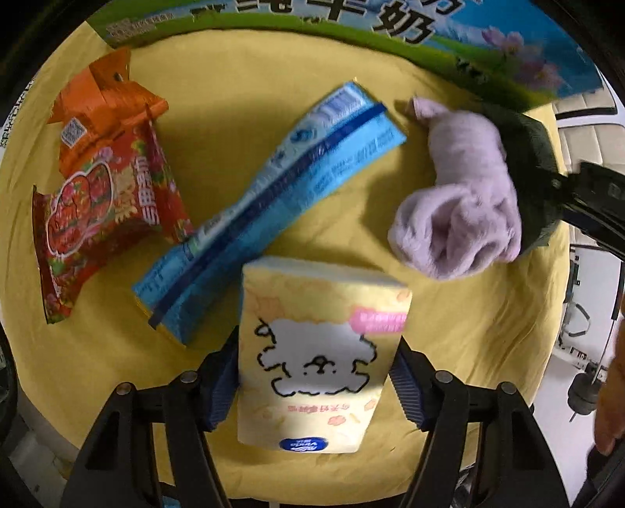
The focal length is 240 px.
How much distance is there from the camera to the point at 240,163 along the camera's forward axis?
0.116 m

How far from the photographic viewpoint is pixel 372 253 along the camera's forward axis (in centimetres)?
13.5

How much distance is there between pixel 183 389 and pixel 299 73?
0.555ft

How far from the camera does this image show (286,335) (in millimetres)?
84

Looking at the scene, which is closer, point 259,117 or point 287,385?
point 287,385

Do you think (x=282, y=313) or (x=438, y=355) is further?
(x=438, y=355)

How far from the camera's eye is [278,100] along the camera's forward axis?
0.113 meters

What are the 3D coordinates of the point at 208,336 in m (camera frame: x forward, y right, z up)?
(0.127, -0.063, -0.043)

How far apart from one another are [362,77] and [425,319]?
16.5 centimetres

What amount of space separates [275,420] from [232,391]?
0.025 metres

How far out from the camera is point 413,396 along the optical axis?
0.234ft

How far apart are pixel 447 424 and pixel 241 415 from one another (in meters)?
0.084

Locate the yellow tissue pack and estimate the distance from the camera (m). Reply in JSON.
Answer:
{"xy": [318, 358], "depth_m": 0.086}

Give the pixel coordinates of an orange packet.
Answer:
[102, 102]

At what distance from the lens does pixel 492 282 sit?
0.152m

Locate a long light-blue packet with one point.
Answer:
[270,203]

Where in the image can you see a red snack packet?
(105, 218)

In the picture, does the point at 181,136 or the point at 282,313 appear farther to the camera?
the point at 181,136

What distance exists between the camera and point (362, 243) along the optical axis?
0.133m

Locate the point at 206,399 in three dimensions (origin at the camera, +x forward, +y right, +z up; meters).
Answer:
(0.063, -0.035, -0.044)

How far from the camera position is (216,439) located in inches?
5.43
